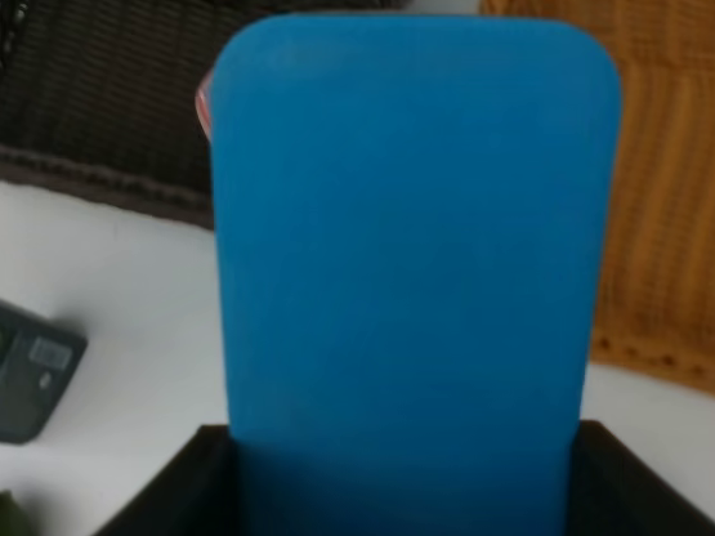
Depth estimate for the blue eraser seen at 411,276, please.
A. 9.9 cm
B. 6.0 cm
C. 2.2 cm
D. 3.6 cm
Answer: A
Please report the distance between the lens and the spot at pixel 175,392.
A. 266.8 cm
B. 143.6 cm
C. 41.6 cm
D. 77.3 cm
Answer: C
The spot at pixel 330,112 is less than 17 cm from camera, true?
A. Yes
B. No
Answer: A
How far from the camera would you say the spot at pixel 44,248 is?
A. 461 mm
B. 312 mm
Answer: A
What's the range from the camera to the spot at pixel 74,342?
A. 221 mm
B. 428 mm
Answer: B
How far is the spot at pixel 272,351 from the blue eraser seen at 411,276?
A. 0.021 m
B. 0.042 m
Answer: A
